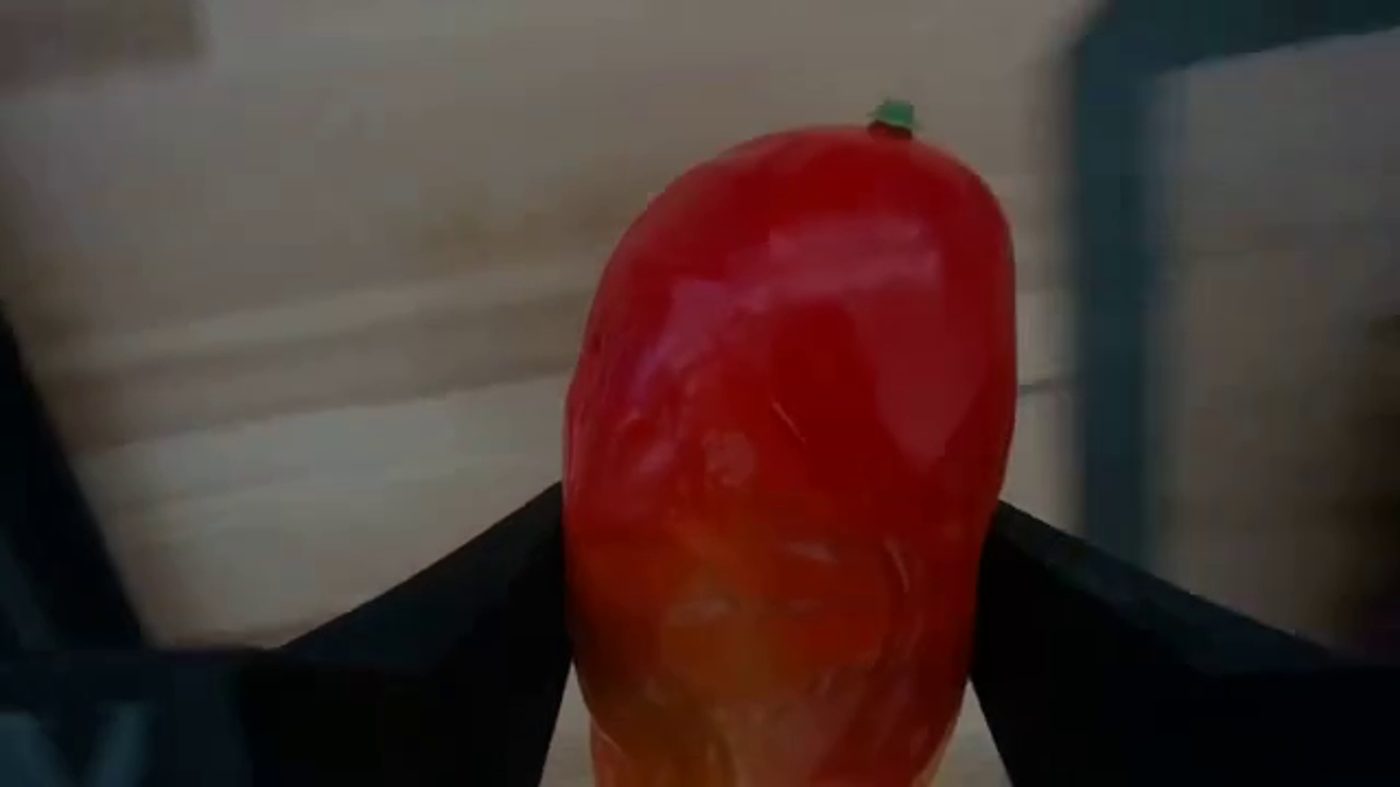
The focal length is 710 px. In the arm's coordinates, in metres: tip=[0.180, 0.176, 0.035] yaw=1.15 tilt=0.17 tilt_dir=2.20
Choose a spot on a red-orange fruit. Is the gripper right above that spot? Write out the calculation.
Red-orange fruit: pixel (790, 438)
Going straight down, the gripper lands at: (770, 524)
Gap right in the image ≈ -0.004 m
Gap up in the image ≈ 0.022 m
Image right, in the arm's axes = (cos(yaw), sin(yaw)) = (cos(1.15), sin(1.15)) = (0.408, 0.913)
Image up, in the arm's axes = (-sin(yaw), cos(yaw)) = (-0.913, 0.408)
Move = gap right × image right + gap up × image up = -0.004 × (0.408, 0.913) + 0.022 × (-0.913, 0.408) = (-0.022, 0.005) m
Goal = tip + move = (0.180, 0.176) + (-0.022, 0.005) = (0.158, 0.181) m
Length of the move = √((-0.022)² + 0.005²) = 0.023 m
Lined up (within 0.02 m)? 0.023 ≥ 0.02, so no
